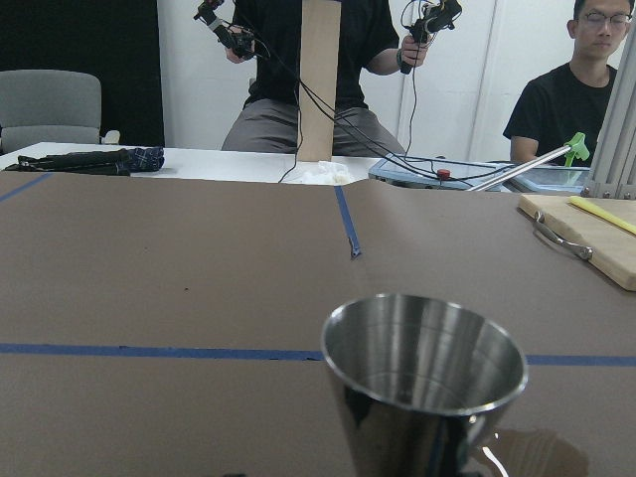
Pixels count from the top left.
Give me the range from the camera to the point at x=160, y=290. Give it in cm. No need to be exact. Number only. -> 36
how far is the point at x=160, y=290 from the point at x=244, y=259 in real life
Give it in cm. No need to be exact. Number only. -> 9
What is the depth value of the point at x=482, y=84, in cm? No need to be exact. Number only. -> 246
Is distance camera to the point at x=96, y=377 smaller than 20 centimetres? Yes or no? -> No.
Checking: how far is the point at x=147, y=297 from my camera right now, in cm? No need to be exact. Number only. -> 35
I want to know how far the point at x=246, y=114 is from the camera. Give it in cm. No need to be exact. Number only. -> 148
